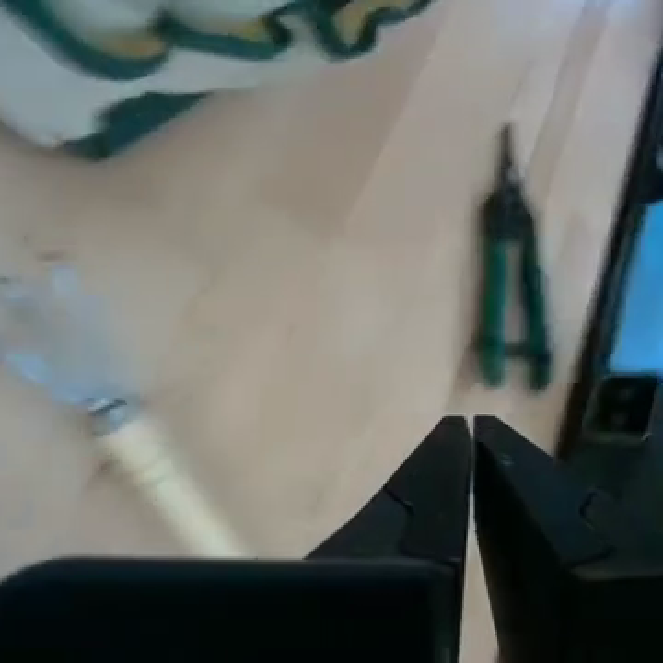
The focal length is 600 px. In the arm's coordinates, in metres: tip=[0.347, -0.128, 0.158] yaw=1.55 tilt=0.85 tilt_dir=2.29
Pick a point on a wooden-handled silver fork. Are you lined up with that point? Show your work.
Wooden-handled silver fork: pixel (93, 398)
Where the gripper would land if lowered straight down: (170, 445)
Error right in the image ≈ -0.028 m
Error up in the image ≈ 0.017 m
Image right, in the arm's axes = (cos(yaw), sin(yaw)) = (cos(1.55), sin(1.55)) = (0.021, 1.000)
Image up, in the arm's axes = (-sin(yaw), cos(yaw)) = (-1.000, 0.021)
Move = error right × image right + error up × image up = -0.028 × (0.021, 1.000) + 0.017 × (-1.000, 0.021) = (-0.018, -0.028) m
New position = tip + move = (0.347, -0.128) + (-0.018, -0.028) = (0.329, -0.156) m
Length of the move = √((-0.018)² + (-0.028)²) = 0.033 m
Lined up (within 0.02 m)? 0.033 ≥ 0.02, so no
